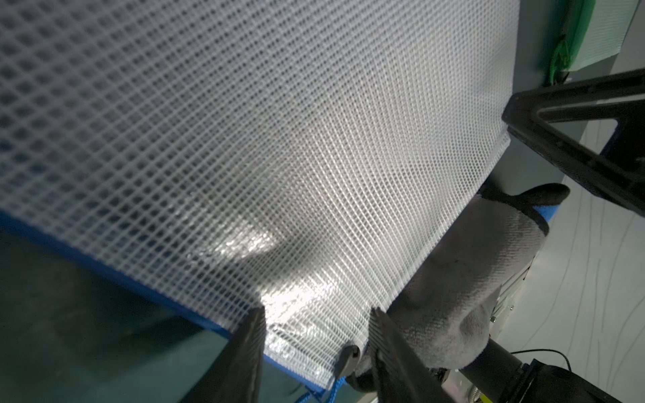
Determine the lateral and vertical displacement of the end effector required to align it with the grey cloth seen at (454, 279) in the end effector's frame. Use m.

0.093 to the right and 0.030 down

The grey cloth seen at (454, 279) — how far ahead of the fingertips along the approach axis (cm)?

5.3

